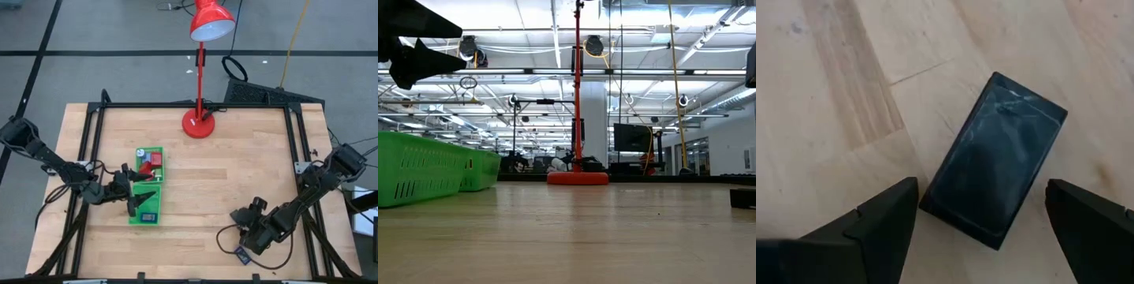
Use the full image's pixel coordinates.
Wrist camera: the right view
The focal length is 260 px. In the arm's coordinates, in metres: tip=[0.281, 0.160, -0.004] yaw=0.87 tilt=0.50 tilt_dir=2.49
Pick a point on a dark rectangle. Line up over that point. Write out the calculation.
Dark rectangle: at (995, 158)
Going straight down, the gripper lands at: (980, 186)
Offset right in the image ≈ 0.005 m
Offset up in the image ≈ 0.011 m
Image right, in the arm's axes = (cos(yaw), sin(yaw)) = (cos(0.87), sin(0.87)) = (0.645, 0.764)
Image up, in the arm's axes = (-sin(yaw), cos(yaw)) = (-0.764, 0.645)
Move = offset right * image right + offset up * image up = 0.005 * (0.645, 0.764) + 0.011 * (-0.764, 0.645) = (-0.005, 0.011) m
Target = tip + move = (0.281, 0.160) + (-0.005, 0.011) = (0.276, 0.171) m
Distance to move = sqrt((-0.005)^2 + 0.011^2) = 0.012 m
Lined up before moving (within 0.02 m)? 0.012 < 0.02, so yes
